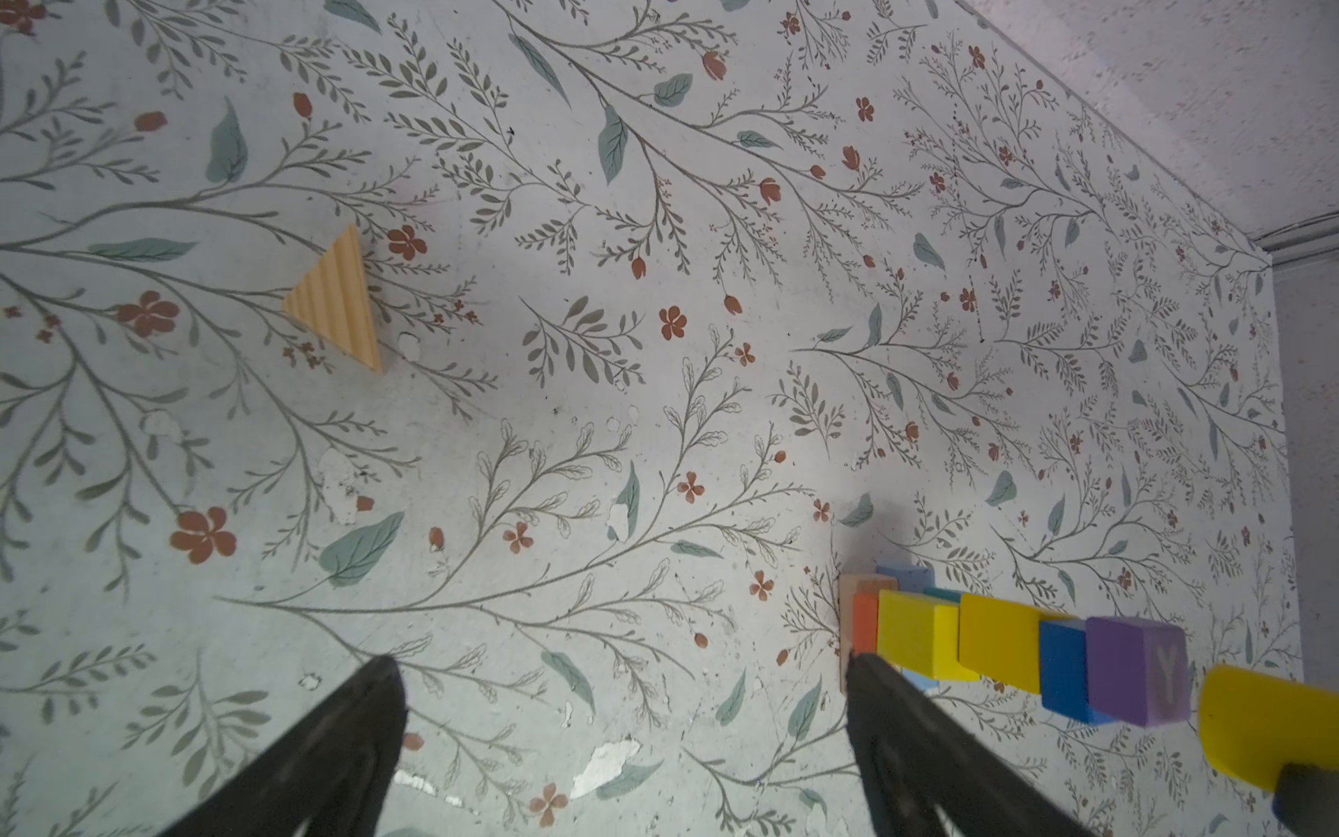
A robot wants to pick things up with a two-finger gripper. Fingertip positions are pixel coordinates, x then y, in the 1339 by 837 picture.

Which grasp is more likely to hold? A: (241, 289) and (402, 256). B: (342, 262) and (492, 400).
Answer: A

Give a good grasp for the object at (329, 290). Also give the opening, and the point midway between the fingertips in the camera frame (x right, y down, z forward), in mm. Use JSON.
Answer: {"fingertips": [[256, 315], [400, 301]], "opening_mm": 50, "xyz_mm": [-118, -39, 186]}

